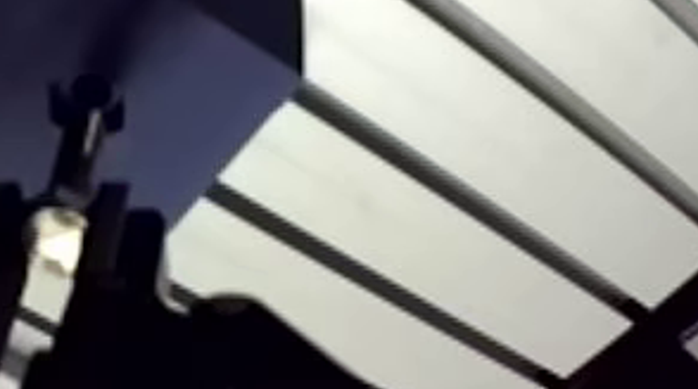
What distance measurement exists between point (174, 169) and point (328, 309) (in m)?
0.146

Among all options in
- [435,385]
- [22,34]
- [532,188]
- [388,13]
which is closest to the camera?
[22,34]

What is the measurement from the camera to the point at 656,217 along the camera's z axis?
1.091 feet

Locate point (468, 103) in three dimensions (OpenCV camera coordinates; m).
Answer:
(0.040, -0.030, 0.298)

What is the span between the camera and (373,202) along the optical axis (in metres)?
0.321

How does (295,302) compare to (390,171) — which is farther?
(295,302)

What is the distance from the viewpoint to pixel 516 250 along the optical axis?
33.8 cm

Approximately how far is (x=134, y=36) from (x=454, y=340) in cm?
21.4

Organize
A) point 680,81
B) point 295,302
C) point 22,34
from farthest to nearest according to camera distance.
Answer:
point 295,302 > point 680,81 > point 22,34

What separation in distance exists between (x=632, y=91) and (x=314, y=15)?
0.112 m

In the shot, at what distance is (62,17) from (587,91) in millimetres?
176

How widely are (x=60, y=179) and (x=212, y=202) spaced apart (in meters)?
0.139

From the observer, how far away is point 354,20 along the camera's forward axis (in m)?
0.277

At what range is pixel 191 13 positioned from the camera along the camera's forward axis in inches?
7.73

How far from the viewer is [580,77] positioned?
29.2 cm

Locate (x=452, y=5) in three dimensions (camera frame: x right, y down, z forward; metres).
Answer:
(0.034, -0.060, 0.286)

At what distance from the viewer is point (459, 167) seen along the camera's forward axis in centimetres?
31.2

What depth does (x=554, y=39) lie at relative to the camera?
28.4cm

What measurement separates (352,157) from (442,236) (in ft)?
0.161

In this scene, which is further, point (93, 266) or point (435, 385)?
point (435, 385)

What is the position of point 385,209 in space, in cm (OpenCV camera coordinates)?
(1.3, 0.5, 32.3)

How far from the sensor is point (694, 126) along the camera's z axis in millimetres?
308

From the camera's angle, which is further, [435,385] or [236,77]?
[435,385]
